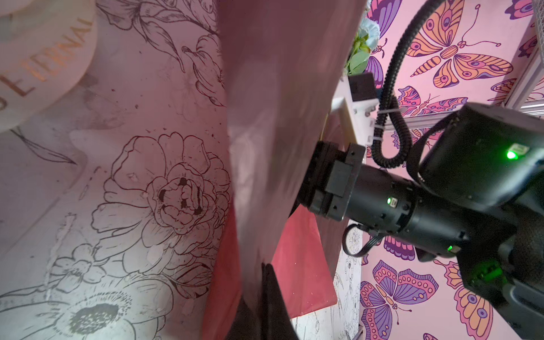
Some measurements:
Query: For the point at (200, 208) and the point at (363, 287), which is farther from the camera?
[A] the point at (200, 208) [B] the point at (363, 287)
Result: B
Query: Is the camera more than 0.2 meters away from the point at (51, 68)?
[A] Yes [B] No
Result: B
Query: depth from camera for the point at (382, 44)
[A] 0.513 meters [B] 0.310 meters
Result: A
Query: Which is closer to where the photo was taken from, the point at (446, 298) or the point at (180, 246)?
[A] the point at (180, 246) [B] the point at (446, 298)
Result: A
